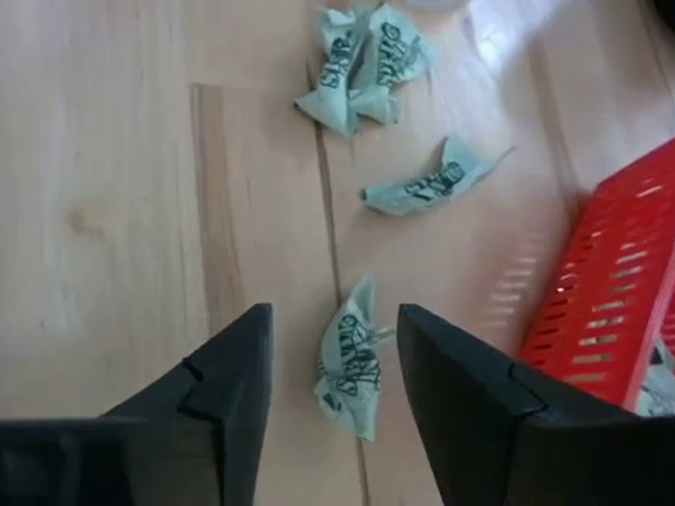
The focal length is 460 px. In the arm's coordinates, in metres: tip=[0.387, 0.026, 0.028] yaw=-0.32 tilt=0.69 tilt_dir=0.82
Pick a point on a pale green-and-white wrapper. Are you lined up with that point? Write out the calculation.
Pale green-and-white wrapper: at (348, 391)
Where the gripper would land if lowered straight down: (294, 338)
Offset right in the image ~ 0.013 m
Offset up in the image ~ -0.016 m
Image right, in the arm's axes = (cos(yaw), sin(yaw)) = (cos(-0.32), sin(-0.32)) = (0.949, -0.315)
Image up, in the arm's axes = (-sin(yaw), cos(yaw)) = (0.315, 0.949)
Move = offset right * image right + offset up * image up = 0.013 * (0.949, -0.315) + (-0.016) * (0.315, 0.949) = (0.007, -0.019) m
New position = tip + move = (0.387, 0.026) + (0.007, -0.019) = (0.394, 0.007) m
Length of the move = sqrt(0.007**2 + (-0.019)**2) = 0.02025 m
Lined up (within 0.02 m)? 0.02025 >= 0.02, so no
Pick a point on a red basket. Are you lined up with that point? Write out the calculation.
Red basket: at (653, 279)
Where the gripper would land if lowered straight down: (294, 338)
Offset right in the image ~ 0.098 m
Offset up in the image ~ 0.018 m
Image right, in the arm's axes = (cos(yaw), sin(yaw)) = (cos(-0.32), sin(-0.32)) = (0.949, -0.315)
Image up, in the arm's axes = (-sin(yaw), cos(yaw)) = (0.315, 0.949)
Move = offset right * image right + offset up * image up = 0.098 * (0.949, -0.315) + 0.018 * (0.315, 0.949) = (0.099, -0.014) m
New position = tip + move = (0.387, 0.026) + (0.099, -0.014) = (0.486, 0.012) m
Length of the move = sqrt(0.099**2 + (-0.014)**2) = 0.100 m
Lined up (within 0.02 m)? 0.100 >= 0.02, so no
